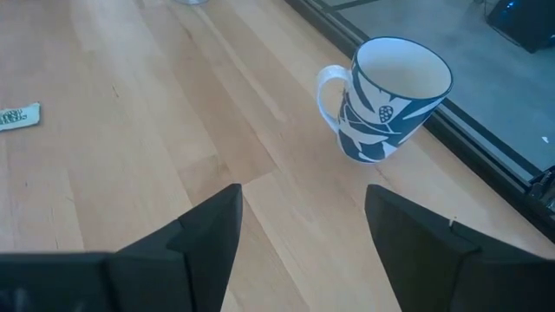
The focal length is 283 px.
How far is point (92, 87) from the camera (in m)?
0.344
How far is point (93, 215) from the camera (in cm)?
25.2
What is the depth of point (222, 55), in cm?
40.5
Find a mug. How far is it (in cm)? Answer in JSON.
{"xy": [386, 99], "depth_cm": 22.9}
